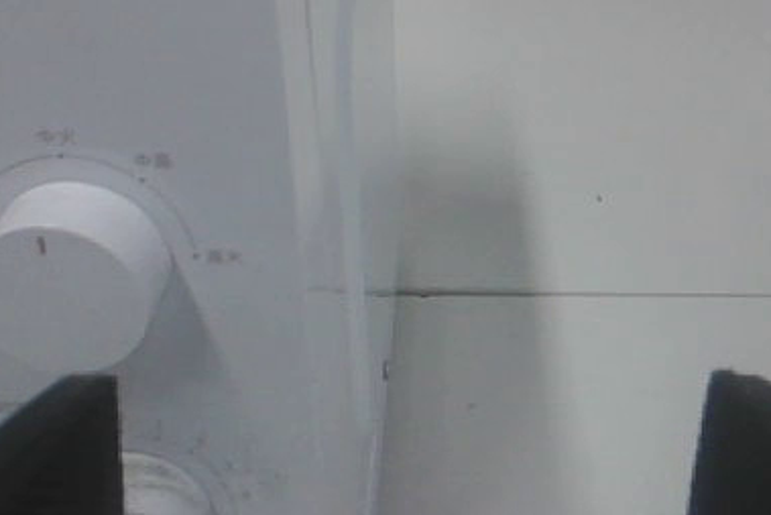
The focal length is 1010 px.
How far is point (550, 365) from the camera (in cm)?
47.2
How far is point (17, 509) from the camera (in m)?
0.091
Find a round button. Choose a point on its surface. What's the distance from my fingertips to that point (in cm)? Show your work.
Where the fingertips would meet: pixel (406, 448), depth: about 12.0 cm
Round button: pixel (72, 263), depth: about 20.0 cm
Ahead = object depth - fingertip depth = 20.0 - 12.0 = 8.0 cm
Right of the fingertips: about -6.6 cm
Down from the fingertips: about -1.6 cm
Straight-line distance = sqrt(ahead^2 + right^2 + down^2) = sqrt(8.0^2 + (-6.6)^2 + (-1.6)^2) = 10.5 cm
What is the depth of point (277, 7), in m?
0.196
